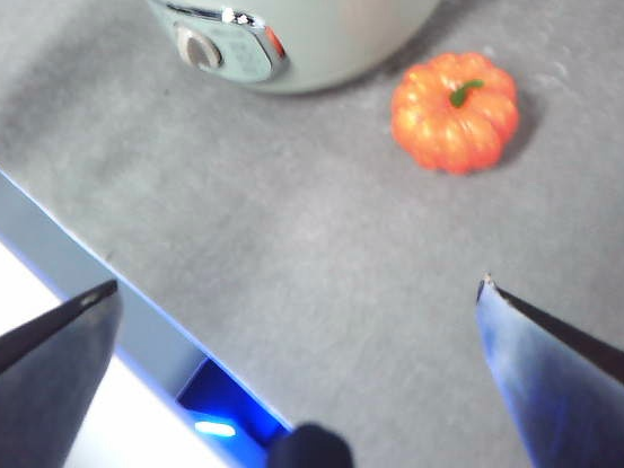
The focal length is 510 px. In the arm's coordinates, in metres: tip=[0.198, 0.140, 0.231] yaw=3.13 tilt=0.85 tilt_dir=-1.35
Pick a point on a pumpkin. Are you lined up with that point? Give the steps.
Pumpkin: pixel (456, 113)
Going straight down, the gripper lands at: (385, 382)
Error right in the image ~ 0.061 m
Error up in the image ~ 0.157 m
Image right, in the arm's axes = (cos(yaw), sin(yaw)) = (cos(3.13), sin(3.13)) = (-1.000, 0.012)
Image up, in the arm's axes = (-sin(yaw), cos(yaw)) = (-0.012, -1.000)
Move = error right * image right + error up * image up = 0.061 * (-1.000, 0.012) + 0.157 * (-0.012, -1.000) = (-0.063, -0.156) m
New position = tip + move = (0.198, 0.140) + (-0.063, -0.156) = (0.135, -0.016) m
Length of the move = sqrt((-0.063)**2 + (-0.156)**2) = 0.168 m
Lined up (within 0.02 m)? 0.168 >= 0.02, so no
